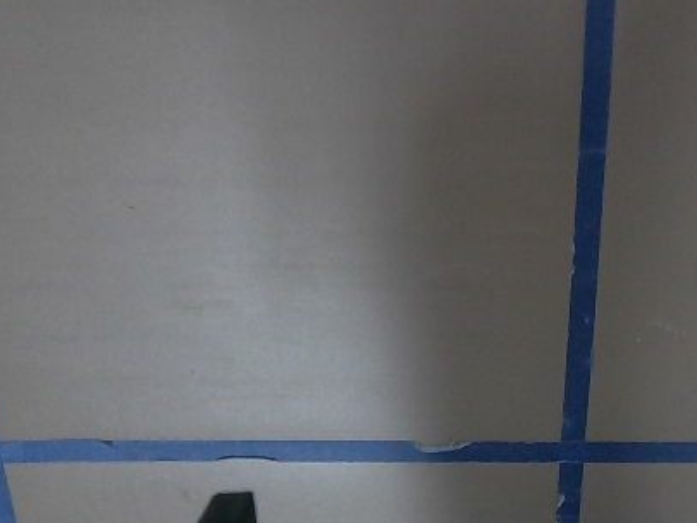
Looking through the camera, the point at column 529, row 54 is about 0.275 meters away.
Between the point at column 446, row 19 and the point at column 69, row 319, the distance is 0.181 meters.
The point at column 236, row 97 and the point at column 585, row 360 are 0.162 meters apart.
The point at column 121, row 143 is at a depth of 0.301 meters.
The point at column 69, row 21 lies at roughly 0.291 meters from the camera.
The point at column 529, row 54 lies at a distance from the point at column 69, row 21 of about 0.157 meters.
